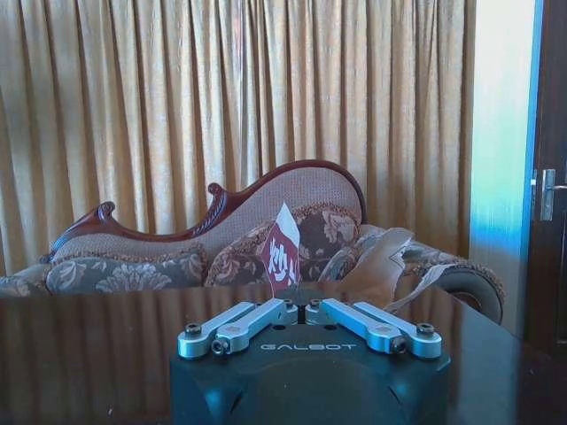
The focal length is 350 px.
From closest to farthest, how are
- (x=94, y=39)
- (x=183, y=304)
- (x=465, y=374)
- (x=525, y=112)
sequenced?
(x=465, y=374) < (x=183, y=304) < (x=525, y=112) < (x=94, y=39)

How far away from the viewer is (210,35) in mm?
2228

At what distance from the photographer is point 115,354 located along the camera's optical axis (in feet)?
1.423

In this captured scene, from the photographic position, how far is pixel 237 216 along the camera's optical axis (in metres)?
1.827

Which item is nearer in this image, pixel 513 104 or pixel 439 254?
pixel 439 254

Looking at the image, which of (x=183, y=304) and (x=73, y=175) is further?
(x=73, y=175)

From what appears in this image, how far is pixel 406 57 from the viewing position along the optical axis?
2405 mm

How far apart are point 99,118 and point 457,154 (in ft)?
8.081

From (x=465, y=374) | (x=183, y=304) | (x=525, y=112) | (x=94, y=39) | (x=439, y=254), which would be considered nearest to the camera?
(x=465, y=374)

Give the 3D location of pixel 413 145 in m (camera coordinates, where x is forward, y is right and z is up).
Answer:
(2.458, 0.949, 0.490)

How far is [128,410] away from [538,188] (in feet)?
6.120

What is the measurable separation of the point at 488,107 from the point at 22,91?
2.802 metres

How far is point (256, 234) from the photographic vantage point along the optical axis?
1.627m

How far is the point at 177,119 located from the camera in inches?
89.39

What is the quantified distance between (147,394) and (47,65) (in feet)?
8.207

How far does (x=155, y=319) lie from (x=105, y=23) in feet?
7.585

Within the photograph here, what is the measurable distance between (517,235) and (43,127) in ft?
9.290

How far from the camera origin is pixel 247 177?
2351 mm

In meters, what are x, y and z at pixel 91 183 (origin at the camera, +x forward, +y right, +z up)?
(2.288, -1.248, 0.205)

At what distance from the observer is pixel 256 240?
1608 millimetres

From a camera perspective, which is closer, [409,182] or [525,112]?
[525,112]

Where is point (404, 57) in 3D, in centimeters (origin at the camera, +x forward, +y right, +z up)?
(240.6, 87.0, 109.4)

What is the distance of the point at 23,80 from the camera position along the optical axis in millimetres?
2154
